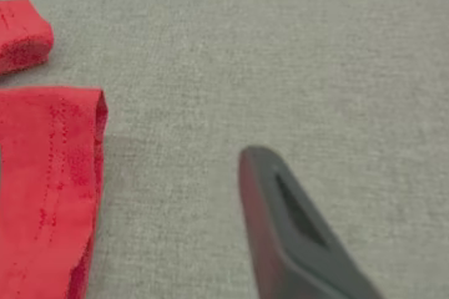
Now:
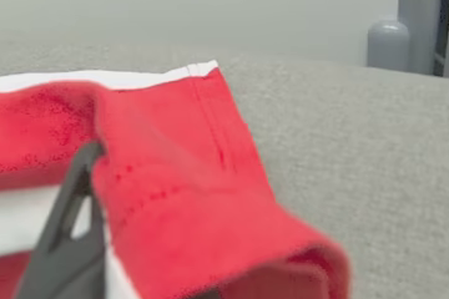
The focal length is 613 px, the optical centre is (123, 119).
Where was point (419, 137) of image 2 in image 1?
out of view
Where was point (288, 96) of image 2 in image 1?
out of view
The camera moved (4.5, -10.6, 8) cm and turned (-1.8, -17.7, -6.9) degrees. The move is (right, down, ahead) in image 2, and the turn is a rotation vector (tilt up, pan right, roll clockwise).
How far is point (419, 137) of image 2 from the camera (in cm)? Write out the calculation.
Same point in image 1: out of view, so can't triangulate
Depth ≈ 27.6 cm
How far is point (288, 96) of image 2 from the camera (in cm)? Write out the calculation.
Same point in image 1: out of view, so can't triangulate
Depth ≈ 32.3 cm
